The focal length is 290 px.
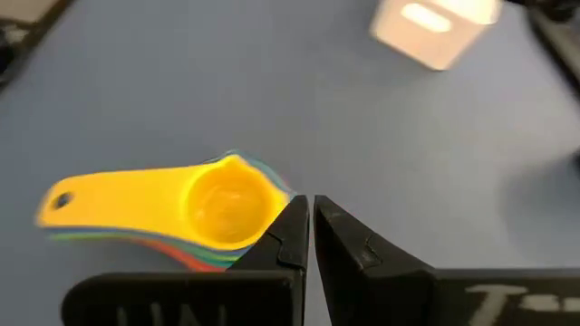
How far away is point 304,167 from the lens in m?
0.282

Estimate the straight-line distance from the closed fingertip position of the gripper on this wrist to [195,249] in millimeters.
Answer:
83

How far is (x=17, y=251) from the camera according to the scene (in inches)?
7.80

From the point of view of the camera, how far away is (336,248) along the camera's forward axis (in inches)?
2.91

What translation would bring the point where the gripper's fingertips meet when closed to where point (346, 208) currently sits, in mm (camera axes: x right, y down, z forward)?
(40, 22, 159)

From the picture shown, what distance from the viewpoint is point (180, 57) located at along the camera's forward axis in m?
0.326

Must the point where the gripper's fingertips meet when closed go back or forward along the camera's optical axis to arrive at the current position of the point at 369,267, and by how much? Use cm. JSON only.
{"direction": "back", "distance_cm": 4.9}

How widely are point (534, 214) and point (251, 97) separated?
0.324 metres

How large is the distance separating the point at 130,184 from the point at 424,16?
380 millimetres

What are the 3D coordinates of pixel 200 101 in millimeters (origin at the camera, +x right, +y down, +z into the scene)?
(-90, -62, 298)

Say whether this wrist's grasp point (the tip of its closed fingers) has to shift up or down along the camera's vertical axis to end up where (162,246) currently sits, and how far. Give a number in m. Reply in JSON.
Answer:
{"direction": "down", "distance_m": 0.026}

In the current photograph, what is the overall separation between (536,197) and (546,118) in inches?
6.27

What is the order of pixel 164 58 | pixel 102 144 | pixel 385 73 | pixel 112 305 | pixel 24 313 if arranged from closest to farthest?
1. pixel 112 305
2. pixel 24 313
3. pixel 102 144
4. pixel 164 58
5. pixel 385 73

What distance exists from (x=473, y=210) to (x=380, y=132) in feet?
0.401

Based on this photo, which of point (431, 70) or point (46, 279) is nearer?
point (46, 279)

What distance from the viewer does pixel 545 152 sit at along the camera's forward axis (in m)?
0.371

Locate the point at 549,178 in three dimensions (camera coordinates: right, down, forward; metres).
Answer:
(0.305, 0.018, 0.347)

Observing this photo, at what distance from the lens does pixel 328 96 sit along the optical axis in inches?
13.44

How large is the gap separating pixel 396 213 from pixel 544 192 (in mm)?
197

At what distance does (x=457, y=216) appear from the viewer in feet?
0.948

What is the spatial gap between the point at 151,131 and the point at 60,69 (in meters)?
0.116

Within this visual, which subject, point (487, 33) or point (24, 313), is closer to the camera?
point (24, 313)

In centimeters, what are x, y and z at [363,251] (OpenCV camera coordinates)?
(1.6, 2.0, 6.7)

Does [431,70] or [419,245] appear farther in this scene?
[431,70]

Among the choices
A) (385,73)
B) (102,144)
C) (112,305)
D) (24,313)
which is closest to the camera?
(112,305)

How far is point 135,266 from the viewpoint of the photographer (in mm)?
208

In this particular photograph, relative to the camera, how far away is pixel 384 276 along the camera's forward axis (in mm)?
54
